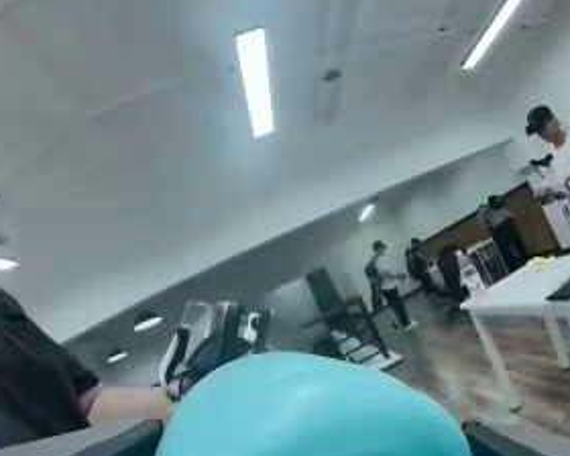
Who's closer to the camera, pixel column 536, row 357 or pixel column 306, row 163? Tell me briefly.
Pixel column 536, row 357, by the look of it.
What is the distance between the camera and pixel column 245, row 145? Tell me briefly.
Approximately 4.36 meters.
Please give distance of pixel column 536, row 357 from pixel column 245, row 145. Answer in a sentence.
That's roughly 4.22 meters.
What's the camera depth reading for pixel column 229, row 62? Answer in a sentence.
I'd say 3.19 meters.
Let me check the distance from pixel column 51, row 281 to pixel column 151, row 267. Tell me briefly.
~1.65 meters
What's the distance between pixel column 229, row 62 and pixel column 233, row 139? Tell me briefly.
Best guess: 1.23 meters.
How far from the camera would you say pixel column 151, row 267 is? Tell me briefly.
Somewhere near 4.26 meters.
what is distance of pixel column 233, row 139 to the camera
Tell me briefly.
4.28 meters from the camera.
